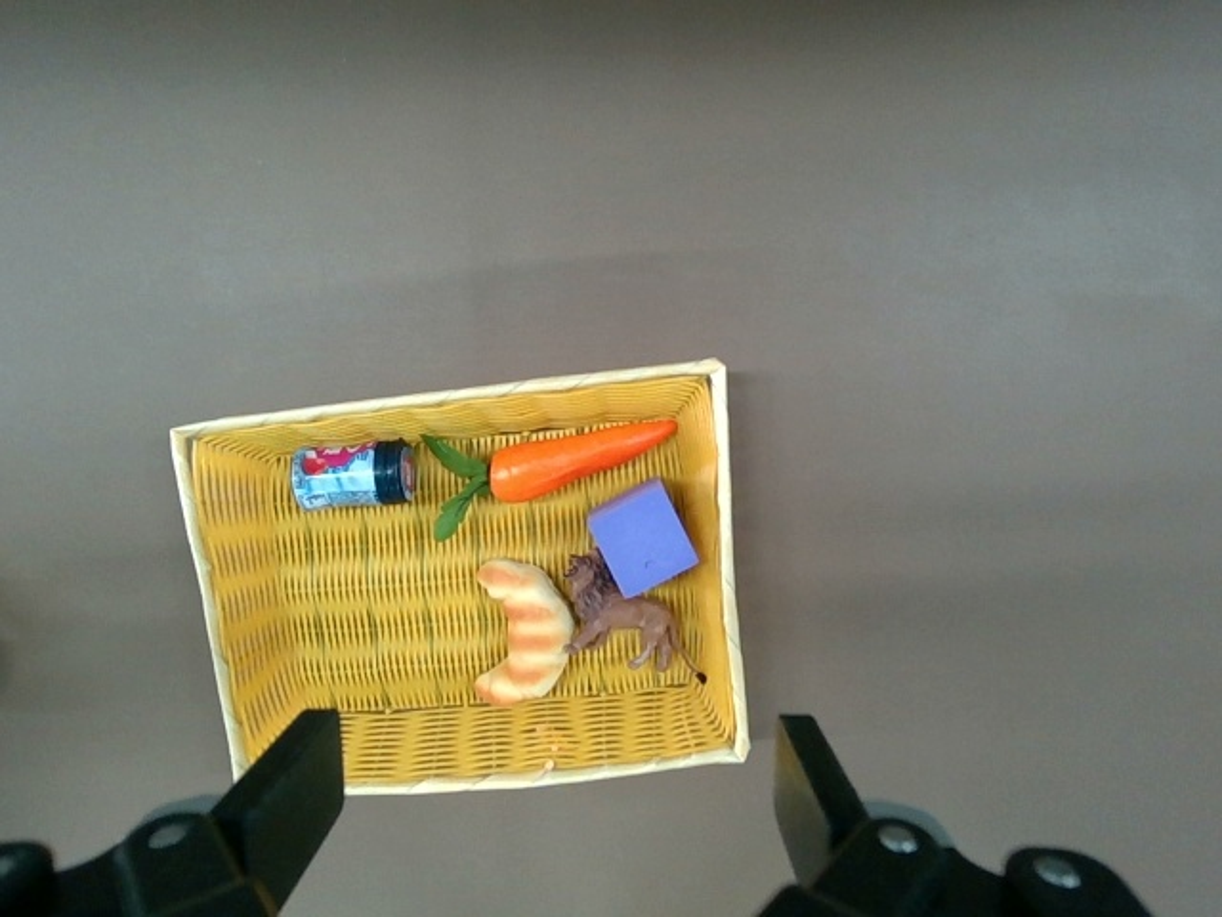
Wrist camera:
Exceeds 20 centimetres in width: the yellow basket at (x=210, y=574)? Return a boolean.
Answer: True
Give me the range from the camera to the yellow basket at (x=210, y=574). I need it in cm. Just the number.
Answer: 53.6
